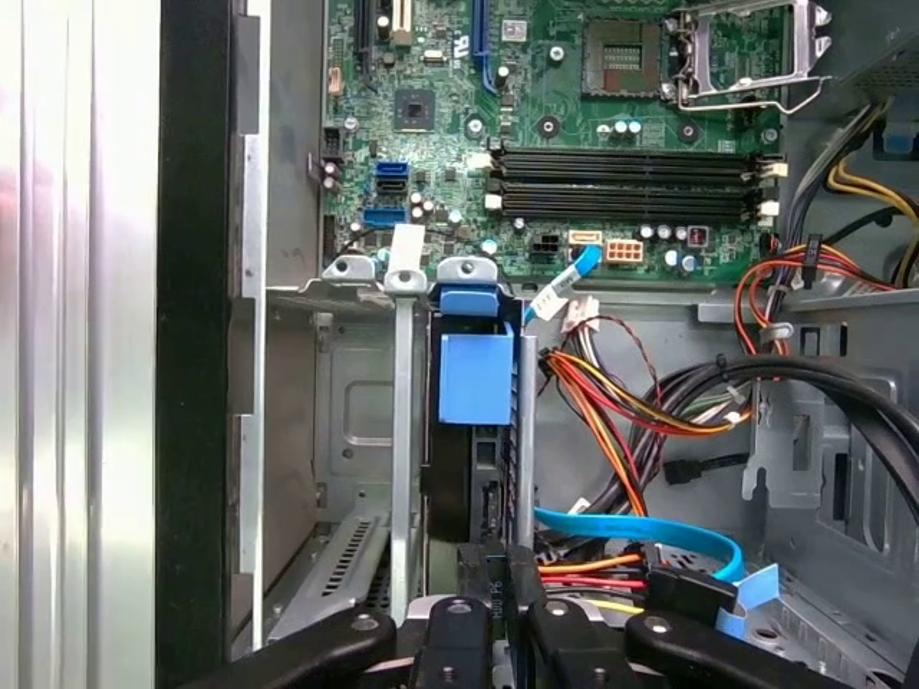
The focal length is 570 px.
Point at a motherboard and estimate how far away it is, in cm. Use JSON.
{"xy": [519, 128], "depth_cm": 30.5}
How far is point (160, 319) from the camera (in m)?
0.149
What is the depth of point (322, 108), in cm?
30.4
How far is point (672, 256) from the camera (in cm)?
29.9
